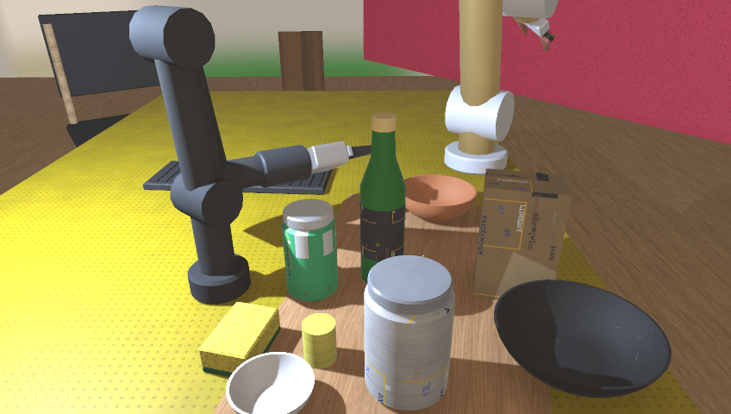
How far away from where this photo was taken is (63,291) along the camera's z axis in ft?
2.189

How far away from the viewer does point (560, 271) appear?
0.707m

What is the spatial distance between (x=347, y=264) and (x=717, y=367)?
4.042 ft

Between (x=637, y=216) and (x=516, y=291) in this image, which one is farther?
(x=637, y=216)

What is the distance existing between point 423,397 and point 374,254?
22.1 centimetres

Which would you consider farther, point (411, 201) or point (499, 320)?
point (411, 201)

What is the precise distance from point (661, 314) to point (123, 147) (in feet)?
5.413

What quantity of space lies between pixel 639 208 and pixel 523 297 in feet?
6.454

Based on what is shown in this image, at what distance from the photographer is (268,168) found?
0.747 m

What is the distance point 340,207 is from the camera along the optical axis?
89.8 centimetres

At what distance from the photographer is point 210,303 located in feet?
2.088

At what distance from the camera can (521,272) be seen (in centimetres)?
62.2

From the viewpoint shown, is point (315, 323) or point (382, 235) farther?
point (382, 235)

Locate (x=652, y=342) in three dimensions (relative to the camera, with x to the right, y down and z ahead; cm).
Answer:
(30.4, 14.4, 52.1)

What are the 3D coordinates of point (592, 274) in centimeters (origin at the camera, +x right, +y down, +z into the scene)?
(32.3, 9.6, 69.9)

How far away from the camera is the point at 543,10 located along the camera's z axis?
95.5 centimetres

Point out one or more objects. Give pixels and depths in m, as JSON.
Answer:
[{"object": "sponge", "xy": [240, 337], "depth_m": 0.534}, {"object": "bottle", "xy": [382, 197], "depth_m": 0.616}, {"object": "bowl", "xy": [581, 338], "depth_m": 0.572}, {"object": "jar", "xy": [310, 249], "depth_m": 0.603}]

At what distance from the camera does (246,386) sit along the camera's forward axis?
0.499m
